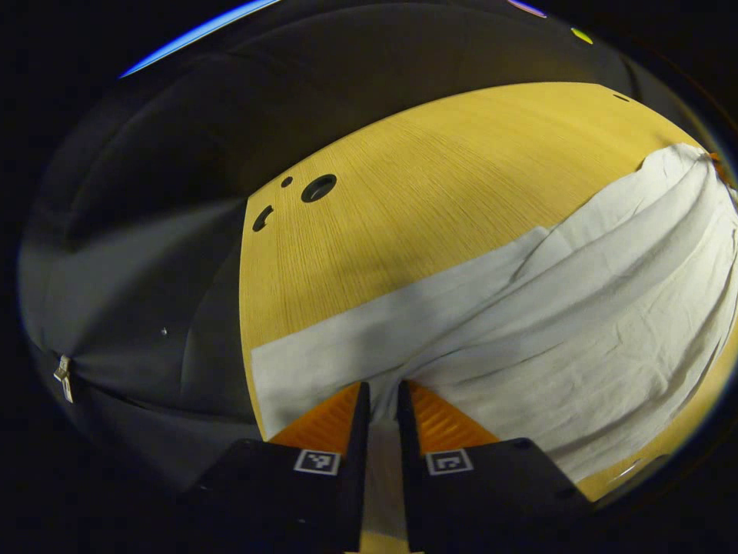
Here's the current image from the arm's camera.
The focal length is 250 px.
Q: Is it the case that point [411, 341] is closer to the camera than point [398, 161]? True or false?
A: true
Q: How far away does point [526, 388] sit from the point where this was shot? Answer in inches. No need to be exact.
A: 4 inches
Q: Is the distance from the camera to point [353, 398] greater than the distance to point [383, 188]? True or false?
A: false
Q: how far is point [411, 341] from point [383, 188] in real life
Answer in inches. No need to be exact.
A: 7 inches
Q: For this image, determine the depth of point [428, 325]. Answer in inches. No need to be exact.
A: 6 inches
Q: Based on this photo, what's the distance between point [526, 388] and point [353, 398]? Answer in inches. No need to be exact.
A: 4 inches
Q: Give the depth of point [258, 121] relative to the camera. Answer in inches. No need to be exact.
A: 10 inches
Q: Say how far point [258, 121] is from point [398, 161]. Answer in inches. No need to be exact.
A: 9 inches
